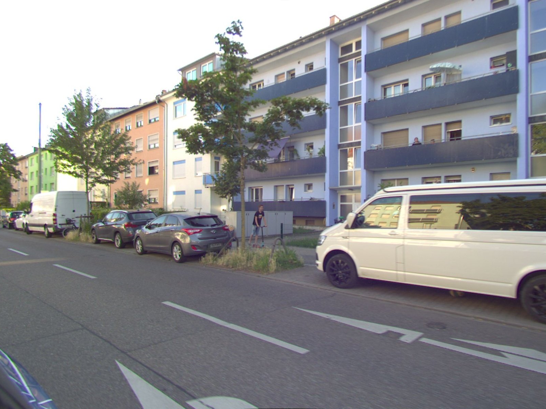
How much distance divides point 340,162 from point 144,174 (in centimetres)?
2412

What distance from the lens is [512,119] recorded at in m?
15.4

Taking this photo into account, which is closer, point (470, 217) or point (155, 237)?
point (470, 217)

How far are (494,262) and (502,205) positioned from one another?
847mm

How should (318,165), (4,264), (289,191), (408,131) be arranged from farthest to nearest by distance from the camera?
(289,191) → (318,165) → (408,131) → (4,264)

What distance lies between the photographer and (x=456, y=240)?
17.3 ft

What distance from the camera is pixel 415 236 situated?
573cm

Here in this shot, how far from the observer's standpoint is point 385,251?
6.10m

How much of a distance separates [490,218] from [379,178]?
1528 centimetres

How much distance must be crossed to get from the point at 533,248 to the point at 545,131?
18588mm

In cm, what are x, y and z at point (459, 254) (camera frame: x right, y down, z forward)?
(295, 77, 527)

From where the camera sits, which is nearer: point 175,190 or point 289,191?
point 289,191

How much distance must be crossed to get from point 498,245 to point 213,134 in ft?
26.1

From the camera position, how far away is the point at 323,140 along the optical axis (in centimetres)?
2276

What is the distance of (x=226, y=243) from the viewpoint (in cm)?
1052

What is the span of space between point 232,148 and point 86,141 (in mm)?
11436

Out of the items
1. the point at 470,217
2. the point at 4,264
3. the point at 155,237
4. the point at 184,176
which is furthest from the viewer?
the point at 184,176

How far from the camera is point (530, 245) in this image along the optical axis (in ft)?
15.3

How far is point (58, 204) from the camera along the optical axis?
1930 centimetres

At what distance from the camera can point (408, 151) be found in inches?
691

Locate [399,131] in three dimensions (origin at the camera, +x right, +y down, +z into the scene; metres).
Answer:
(7.34, -4.12, 19.37)

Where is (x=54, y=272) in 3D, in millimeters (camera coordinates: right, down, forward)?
(-5062, 1549, 8147)

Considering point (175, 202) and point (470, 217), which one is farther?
point (175, 202)
